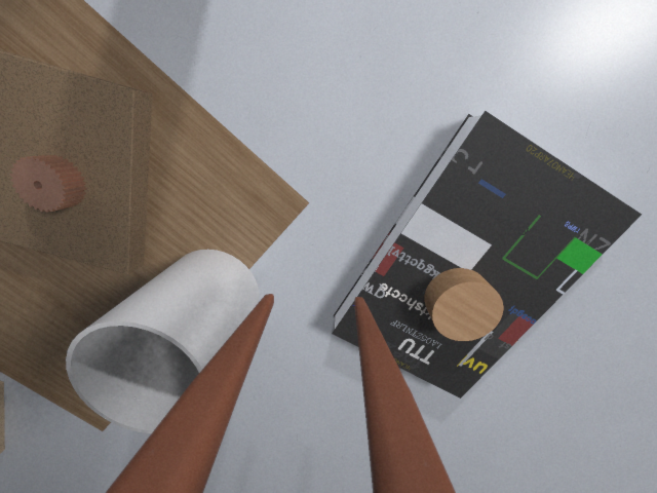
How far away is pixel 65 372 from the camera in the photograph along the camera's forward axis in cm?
33.6

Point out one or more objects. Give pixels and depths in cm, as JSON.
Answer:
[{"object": "cylinder", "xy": [463, 304], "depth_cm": 22.1}, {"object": "book", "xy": [489, 232], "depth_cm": 22.5}, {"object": "mug", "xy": [146, 362], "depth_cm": 23.6}]

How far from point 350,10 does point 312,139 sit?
0.088 meters

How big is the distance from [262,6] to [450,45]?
0.443ft

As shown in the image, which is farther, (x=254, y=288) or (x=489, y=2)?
(x=254, y=288)

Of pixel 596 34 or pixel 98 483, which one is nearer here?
pixel 596 34

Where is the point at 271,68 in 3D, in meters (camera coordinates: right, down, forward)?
(-0.042, -0.133, 0.220)

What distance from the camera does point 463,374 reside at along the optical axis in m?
0.273

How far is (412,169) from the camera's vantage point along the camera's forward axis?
240 millimetres

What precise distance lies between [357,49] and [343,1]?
1.20 inches

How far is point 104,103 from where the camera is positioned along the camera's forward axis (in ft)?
0.699

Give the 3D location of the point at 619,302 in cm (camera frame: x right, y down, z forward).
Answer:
(26.7, 5.1, 27.1)

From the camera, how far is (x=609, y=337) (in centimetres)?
28.4

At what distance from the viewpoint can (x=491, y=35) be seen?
206 mm

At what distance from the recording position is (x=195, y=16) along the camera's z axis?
0.211 metres

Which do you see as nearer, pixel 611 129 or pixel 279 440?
pixel 611 129

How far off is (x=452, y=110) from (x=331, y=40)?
4.04 inches

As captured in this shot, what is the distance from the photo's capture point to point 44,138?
224 millimetres
